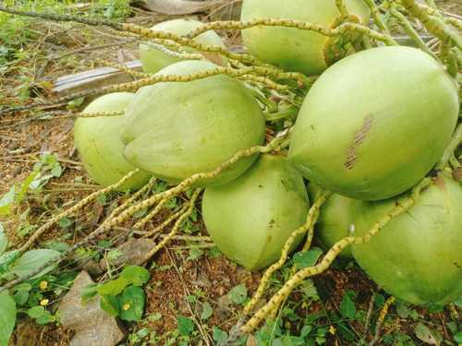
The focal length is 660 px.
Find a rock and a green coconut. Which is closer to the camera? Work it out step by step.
Rock: pixel (130, 253), depth ≈ 117.0 cm
Green coconut: pixel (375, 124), depth ≈ 82.5 cm
Comparison: 82.5 < 117.0
Answer: green coconut
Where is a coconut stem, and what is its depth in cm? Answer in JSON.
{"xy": [294, 26], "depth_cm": 86.0}
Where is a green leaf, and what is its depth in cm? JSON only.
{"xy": [34, 262], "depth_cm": 107.1}
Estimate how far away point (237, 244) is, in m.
1.03
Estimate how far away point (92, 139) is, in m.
1.19
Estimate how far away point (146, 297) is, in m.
1.11
